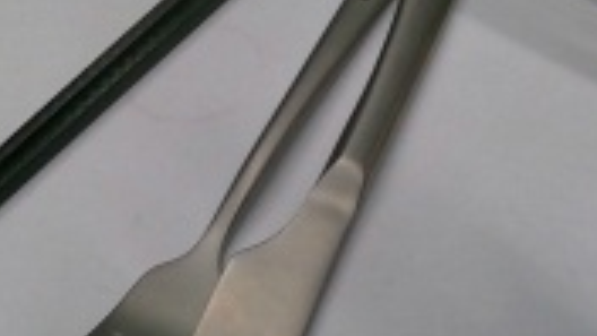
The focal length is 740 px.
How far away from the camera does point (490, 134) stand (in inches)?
7.32

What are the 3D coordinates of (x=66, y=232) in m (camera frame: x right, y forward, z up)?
(-0.056, 0.172, -0.016)

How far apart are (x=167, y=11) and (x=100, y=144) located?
0.163 ft

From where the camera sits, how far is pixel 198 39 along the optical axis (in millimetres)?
214

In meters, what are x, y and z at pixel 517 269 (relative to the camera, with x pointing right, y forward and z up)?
(0.046, 0.162, -0.022)

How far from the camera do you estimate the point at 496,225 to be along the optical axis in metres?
0.169

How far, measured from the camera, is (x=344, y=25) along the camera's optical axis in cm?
21.1

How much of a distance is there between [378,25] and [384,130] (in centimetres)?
4.1

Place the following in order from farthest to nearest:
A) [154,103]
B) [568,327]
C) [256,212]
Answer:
[154,103], [256,212], [568,327]

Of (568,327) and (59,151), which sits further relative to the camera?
(59,151)

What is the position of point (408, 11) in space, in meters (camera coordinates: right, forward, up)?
(0.030, 0.211, 0.043)

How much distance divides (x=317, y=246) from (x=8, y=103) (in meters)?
0.099

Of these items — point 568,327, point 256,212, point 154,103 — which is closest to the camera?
point 568,327

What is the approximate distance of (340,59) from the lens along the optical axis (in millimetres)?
204

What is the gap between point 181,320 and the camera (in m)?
0.155

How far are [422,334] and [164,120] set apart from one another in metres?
0.087

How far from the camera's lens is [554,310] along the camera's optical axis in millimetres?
155

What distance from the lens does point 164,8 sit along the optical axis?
21.8 cm

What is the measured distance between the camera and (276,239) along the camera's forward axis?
167 millimetres

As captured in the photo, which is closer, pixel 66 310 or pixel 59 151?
pixel 66 310

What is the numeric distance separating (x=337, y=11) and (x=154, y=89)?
0.188 ft

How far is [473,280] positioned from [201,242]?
6.0 centimetres
